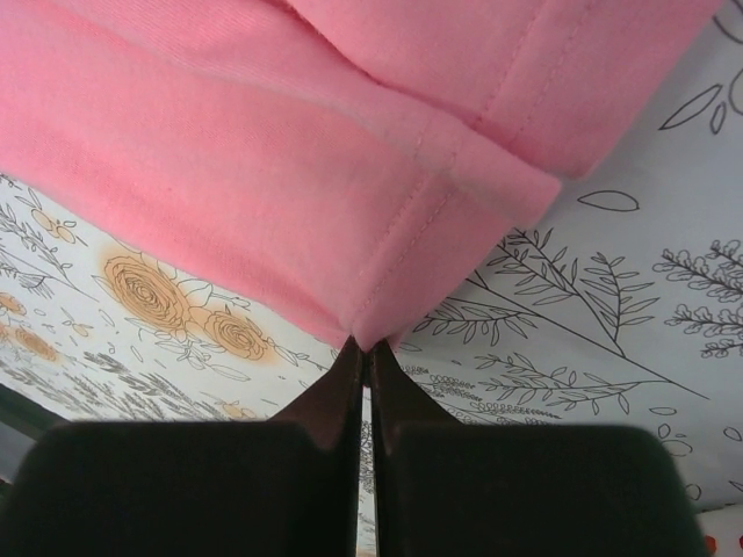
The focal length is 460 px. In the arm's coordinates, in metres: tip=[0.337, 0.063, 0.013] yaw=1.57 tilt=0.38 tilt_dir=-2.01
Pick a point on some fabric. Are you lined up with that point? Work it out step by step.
Fabric: pixel (326, 157)
Spot straight below the gripper: (370, 336)
Gap right in the picture ≈ -0.010 m
Gap up in the picture ≈ 0.063 m
Picture right, in the arm's axes = (cos(yaw), sin(yaw)) = (cos(1.57), sin(1.57)) = (0.001, 1.000)
Picture up, in the arm's axes = (-sin(yaw), cos(yaw)) = (-1.000, 0.001)
Move = gap right · picture right + gap up · picture up = -0.010 · (0.001, 1.000) + 0.063 · (-1.000, 0.001) = (-0.063, -0.010) m
Target = tip + move = (0.337, 0.063) + (-0.063, -0.010) = (0.274, 0.053) m
Distance to move = √((-0.063)² + (-0.010)²) = 0.064 m
Lined up (within 0.02 m)? 0.064 ≥ 0.02, so no
